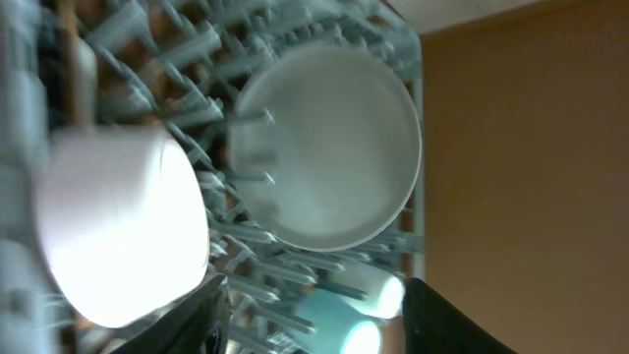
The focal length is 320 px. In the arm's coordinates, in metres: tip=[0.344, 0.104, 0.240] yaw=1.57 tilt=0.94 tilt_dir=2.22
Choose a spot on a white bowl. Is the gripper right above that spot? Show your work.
White bowl: pixel (118, 226)
Spot straight below the gripper: (149, 248)
Offset right in the picture ~ -0.015 m
Offset up in the picture ~ 0.013 m
Picture right, in the arm's axes = (cos(yaw), sin(yaw)) = (cos(1.57), sin(1.57)) = (0.001, 1.000)
Picture up, in the arm's axes = (-sin(yaw), cos(yaw)) = (-1.000, 0.001)
Move = offset right * picture right + offset up * picture up = -0.015 * (0.001, 1.000) + 0.013 * (-1.000, 0.001) = (-0.013, -0.015) m
Goal = tip + move = (0.344, 0.104) + (-0.013, -0.015) = (0.331, 0.089) m
Length of the move = sqrt((-0.013)**2 + (-0.015)**2) = 0.01985 m
Lined up (within 0.02 m)? 0.01985 < 0.02, so yes
